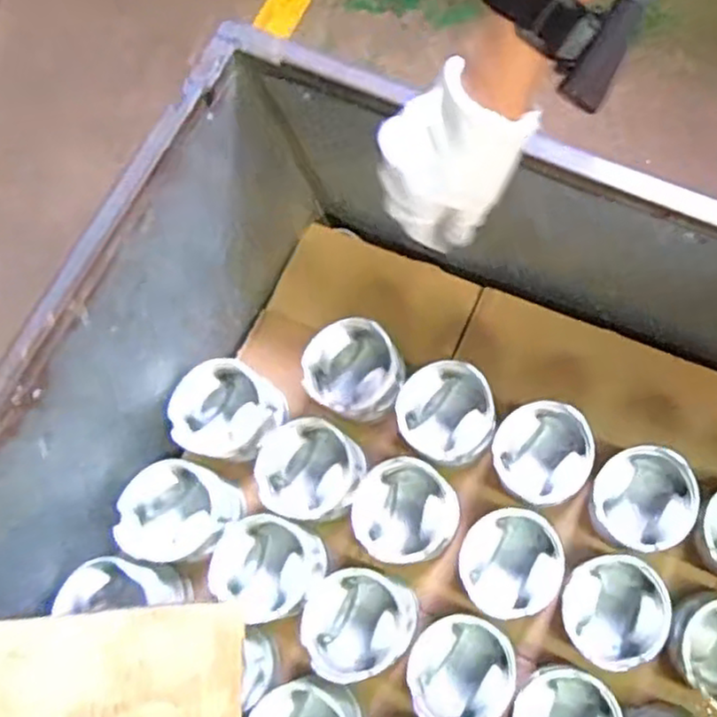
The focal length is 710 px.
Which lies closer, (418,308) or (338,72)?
(338,72)

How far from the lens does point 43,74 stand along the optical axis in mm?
1496

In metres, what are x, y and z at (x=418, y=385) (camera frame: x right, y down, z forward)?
(0.062, 0.026, 0.684)

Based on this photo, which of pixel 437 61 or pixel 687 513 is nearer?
pixel 687 513

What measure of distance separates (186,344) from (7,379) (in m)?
0.187

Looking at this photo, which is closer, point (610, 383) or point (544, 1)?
point (544, 1)

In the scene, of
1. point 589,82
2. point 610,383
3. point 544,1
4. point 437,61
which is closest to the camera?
point 544,1

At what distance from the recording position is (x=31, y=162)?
150.8cm

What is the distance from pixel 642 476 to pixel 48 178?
131.4cm

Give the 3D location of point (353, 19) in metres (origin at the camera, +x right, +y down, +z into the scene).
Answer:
(-0.001, -0.652, 1.374)

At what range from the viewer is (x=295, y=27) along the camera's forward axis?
4.559 feet

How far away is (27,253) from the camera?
152.9 cm

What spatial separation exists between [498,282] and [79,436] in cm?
42.5

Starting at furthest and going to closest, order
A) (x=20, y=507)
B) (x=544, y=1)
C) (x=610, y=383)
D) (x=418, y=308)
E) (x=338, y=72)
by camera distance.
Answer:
(x=418, y=308) > (x=610, y=383) > (x=20, y=507) > (x=338, y=72) > (x=544, y=1)

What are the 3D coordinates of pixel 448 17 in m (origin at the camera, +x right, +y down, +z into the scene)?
(0.177, -0.653, 1.336)

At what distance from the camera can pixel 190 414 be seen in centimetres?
74.8

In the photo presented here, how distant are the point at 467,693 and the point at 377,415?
27.2cm

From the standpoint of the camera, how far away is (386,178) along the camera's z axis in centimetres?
51.5

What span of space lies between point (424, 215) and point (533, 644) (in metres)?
0.424

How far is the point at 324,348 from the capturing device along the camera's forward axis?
2.361ft

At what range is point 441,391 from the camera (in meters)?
0.709

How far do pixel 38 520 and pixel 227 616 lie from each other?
0.606ft

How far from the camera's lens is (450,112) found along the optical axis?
45.0 centimetres
